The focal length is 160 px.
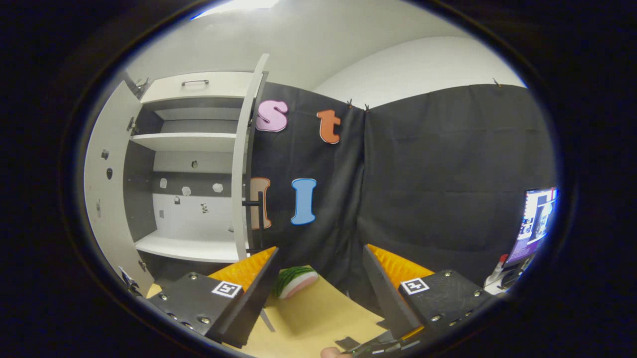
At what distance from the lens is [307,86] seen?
7.385 feet

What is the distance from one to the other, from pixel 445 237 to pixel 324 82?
2697 mm

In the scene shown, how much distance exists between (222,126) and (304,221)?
2.515 feet

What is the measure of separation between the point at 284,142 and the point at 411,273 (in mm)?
924

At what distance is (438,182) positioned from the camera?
676 millimetres

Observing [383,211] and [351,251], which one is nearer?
[383,211]

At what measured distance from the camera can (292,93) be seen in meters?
0.922

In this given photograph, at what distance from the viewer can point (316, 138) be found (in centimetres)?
98.7

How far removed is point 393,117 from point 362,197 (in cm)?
69.5

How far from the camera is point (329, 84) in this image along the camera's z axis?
198.5 cm

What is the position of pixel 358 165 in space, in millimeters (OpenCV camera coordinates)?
(298, -140, 1123)

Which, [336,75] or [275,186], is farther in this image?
[336,75]

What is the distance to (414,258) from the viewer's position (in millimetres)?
707

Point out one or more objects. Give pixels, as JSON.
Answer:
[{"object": "lit monitor", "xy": [535, 219]}, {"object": "table", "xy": [318, 318]}]

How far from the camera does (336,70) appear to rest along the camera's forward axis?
181.3cm

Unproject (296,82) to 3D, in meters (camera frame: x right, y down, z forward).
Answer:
(-0.341, -1.850, 2.102)

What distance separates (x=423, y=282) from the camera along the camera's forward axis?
6.1 cm

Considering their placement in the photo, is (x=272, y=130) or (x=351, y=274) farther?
(x=351, y=274)
